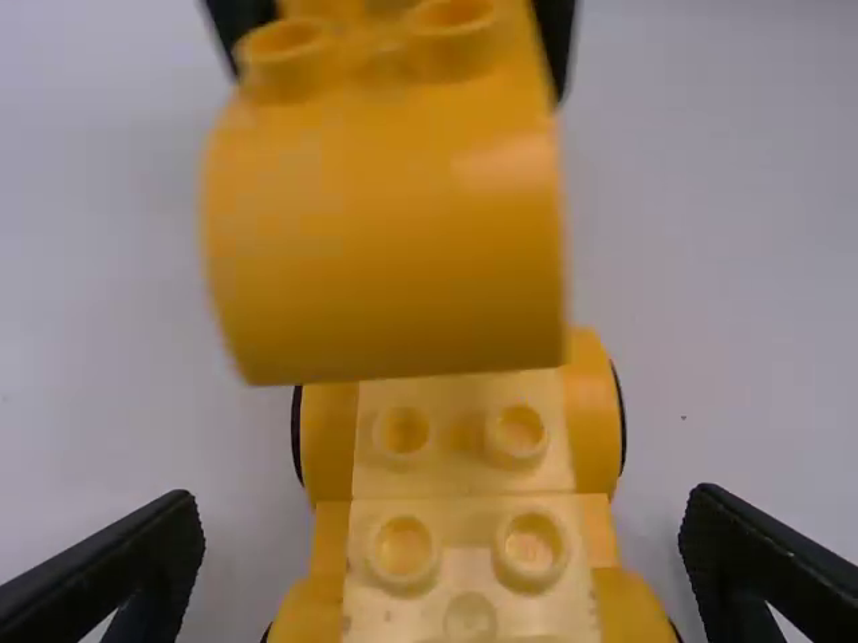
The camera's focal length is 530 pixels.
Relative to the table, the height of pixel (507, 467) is 4.5 cm.
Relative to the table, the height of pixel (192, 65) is 0.0 cm.
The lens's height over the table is 11.1 cm.
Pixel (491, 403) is 4.6 cm above the table.
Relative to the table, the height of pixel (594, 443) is 3.2 cm.
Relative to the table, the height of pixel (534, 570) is 4.4 cm.
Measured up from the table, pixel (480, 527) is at 4.4 cm.
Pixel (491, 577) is 4.3 cm above the table.
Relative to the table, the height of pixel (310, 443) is 3.0 cm.
